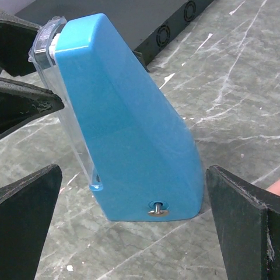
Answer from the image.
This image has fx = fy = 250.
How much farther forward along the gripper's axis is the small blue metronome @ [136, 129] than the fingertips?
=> Something like 0.037 m.
